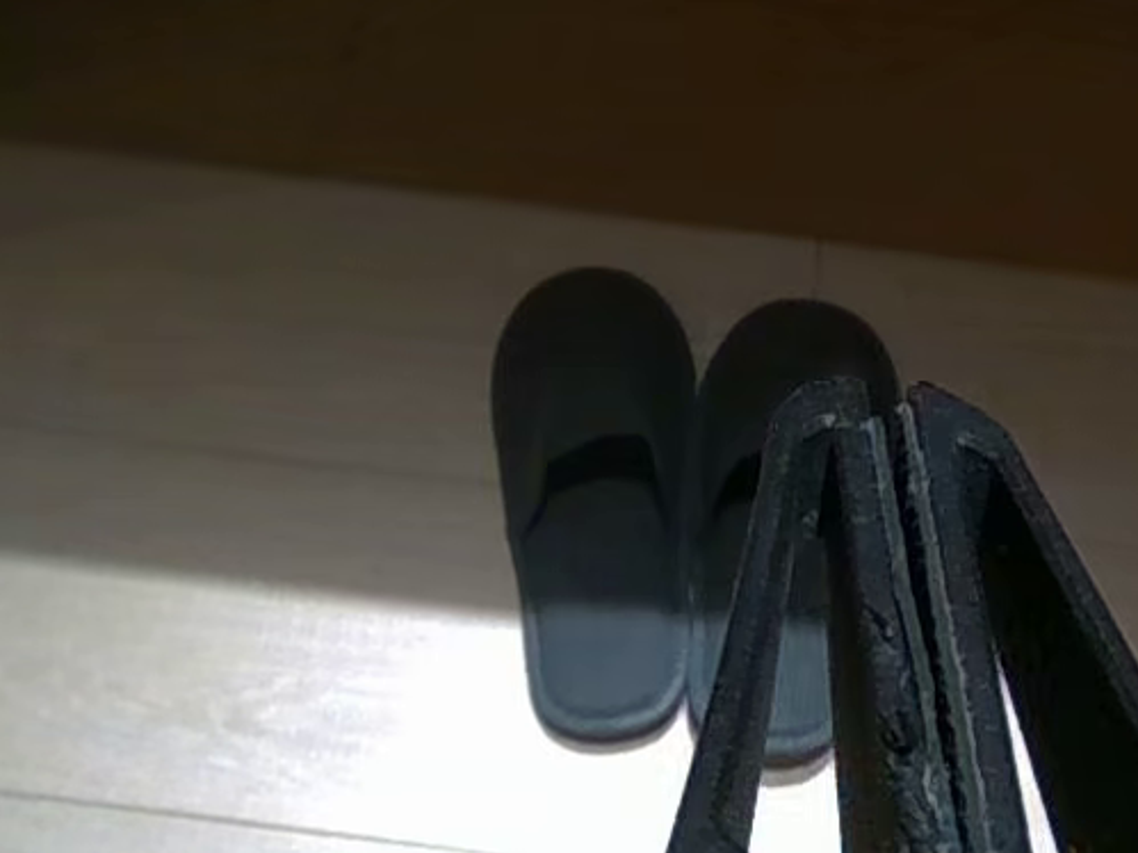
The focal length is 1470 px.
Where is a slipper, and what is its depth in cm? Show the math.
Pixel: (589, 361)
Edges: (505, 505), (676, 505)
Size in pixels = 676 - 505 = 171 px
Actual size ~ 8.9 cm
Depth = focal length * actual size / size in pixels = 1470 * 8.9 / 171 = 76.5 cm
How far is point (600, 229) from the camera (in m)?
0.869
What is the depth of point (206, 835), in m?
0.681
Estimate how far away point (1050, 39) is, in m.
0.973
